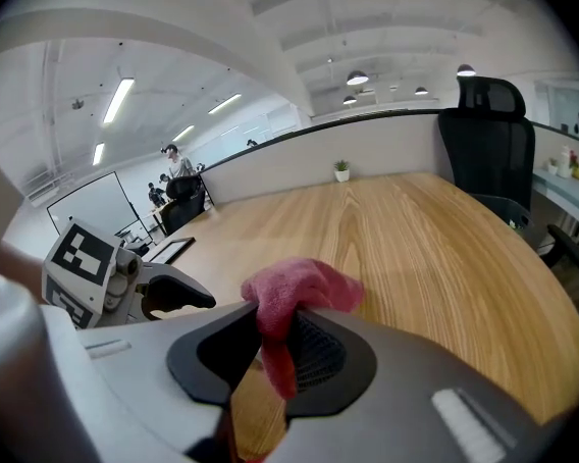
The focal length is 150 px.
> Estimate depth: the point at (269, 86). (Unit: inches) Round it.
About 85 inches.
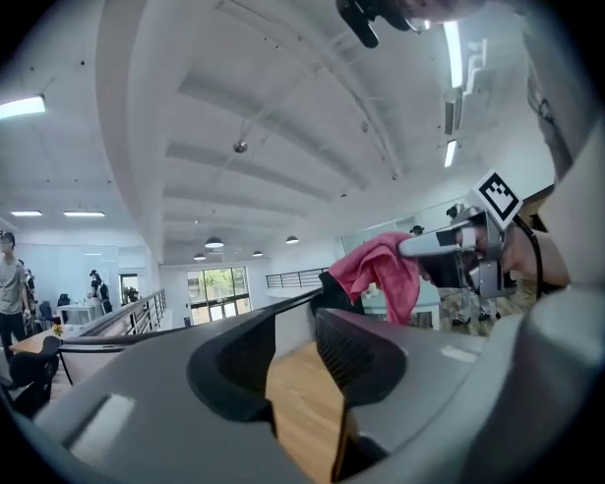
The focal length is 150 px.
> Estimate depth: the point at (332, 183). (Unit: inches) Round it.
About 188 inches.
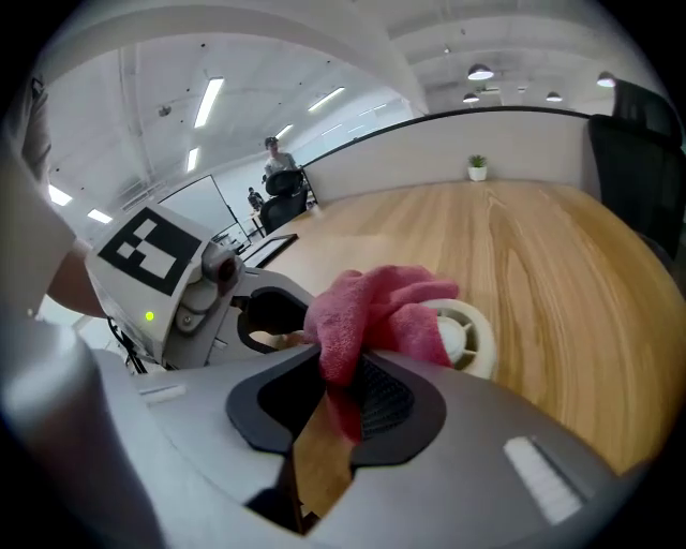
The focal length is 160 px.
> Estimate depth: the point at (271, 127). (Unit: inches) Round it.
About 163 inches.
